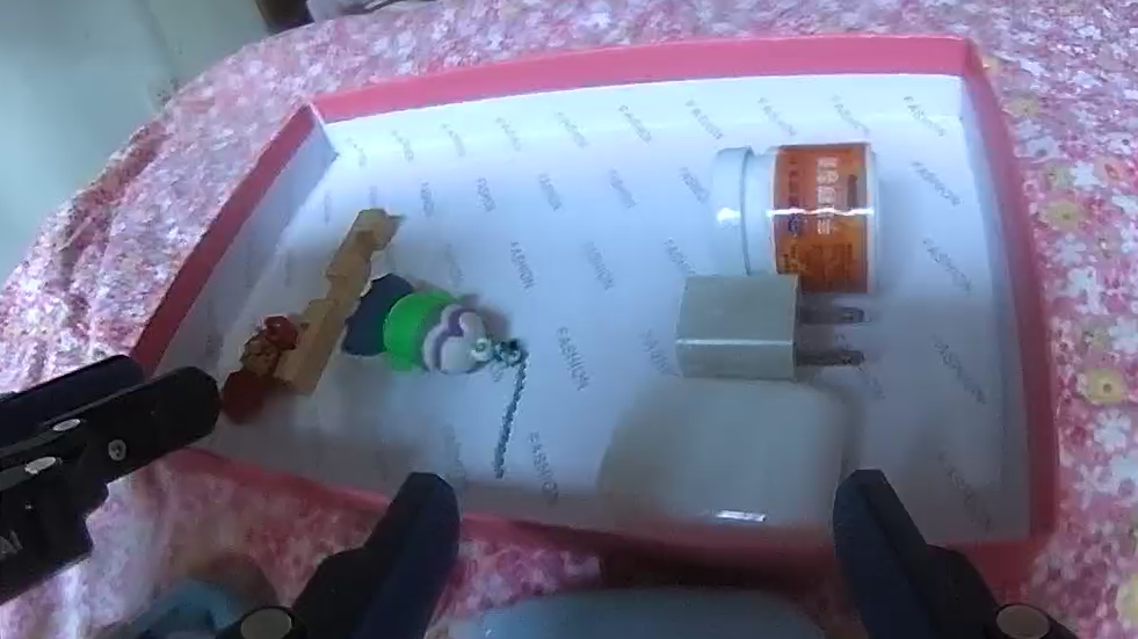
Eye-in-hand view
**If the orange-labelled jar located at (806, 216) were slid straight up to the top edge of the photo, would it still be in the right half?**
Yes

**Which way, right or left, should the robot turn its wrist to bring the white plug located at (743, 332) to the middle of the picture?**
Right

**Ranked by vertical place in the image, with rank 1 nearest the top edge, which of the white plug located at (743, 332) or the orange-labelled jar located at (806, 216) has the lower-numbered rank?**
The orange-labelled jar

